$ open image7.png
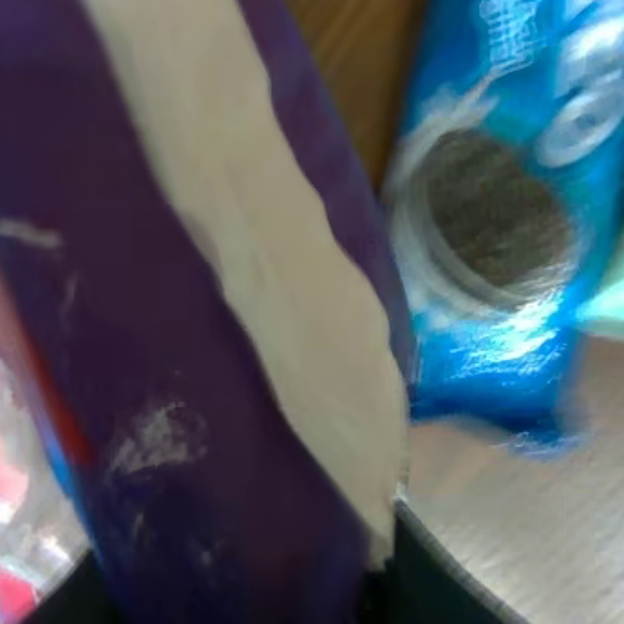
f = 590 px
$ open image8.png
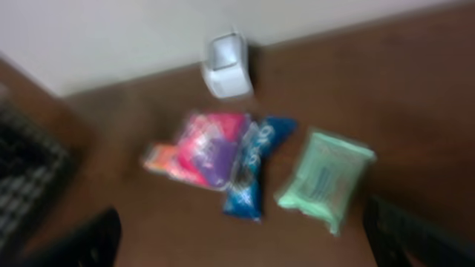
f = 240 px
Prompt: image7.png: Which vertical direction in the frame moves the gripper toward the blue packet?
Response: up

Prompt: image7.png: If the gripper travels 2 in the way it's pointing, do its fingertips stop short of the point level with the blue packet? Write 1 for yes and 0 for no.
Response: 1

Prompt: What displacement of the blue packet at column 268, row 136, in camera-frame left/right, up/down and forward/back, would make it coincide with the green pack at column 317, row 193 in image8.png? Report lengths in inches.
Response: 2.0 in right, 2.8 in down, 3.2 in back

